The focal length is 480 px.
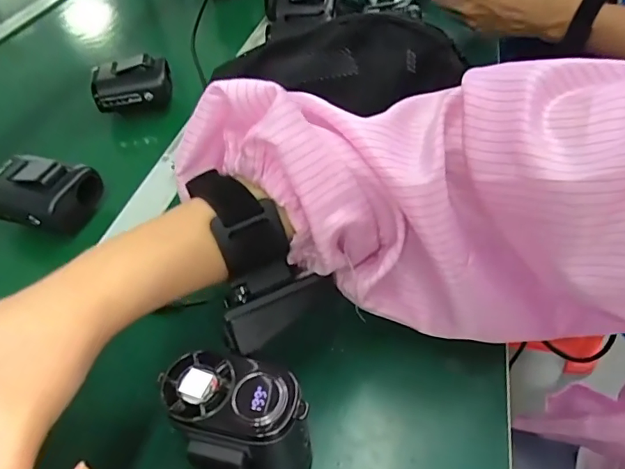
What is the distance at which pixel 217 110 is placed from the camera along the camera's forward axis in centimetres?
26.5

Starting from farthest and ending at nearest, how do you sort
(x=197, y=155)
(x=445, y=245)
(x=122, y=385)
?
1. (x=122, y=385)
2. (x=197, y=155)
3. (x=445, y=245)

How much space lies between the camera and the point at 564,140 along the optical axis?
22.6 cm

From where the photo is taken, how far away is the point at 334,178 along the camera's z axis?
0.245 metres

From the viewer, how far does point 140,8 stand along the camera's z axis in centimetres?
111.6

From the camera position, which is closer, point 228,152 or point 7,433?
point 7,433

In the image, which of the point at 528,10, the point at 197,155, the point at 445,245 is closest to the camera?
the point at 445,245

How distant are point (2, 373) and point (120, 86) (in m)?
0.420

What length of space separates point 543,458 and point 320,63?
1.331ft

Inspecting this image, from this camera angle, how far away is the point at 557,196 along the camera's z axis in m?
0.219

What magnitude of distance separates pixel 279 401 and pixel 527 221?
0.494ft

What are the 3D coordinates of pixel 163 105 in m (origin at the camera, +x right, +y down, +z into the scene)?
(-0.178, -0.154, 0.578)

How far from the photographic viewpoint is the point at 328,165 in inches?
9.64

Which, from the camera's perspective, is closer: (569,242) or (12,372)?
(12,372)

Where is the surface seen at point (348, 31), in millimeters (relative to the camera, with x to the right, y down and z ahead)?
(34, -192, 457)

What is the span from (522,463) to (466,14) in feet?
1.596

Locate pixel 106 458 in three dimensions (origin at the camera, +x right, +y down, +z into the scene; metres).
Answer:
(-0.140, 0.152, 0.326)

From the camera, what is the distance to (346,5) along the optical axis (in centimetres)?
73.7

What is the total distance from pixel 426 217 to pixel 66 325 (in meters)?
0.176

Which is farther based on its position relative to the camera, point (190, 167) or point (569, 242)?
point (190, 167)

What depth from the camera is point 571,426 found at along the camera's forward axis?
31.1 centimetres

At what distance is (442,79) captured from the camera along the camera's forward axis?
0.486 metres

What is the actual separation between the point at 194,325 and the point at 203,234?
5.68 inches
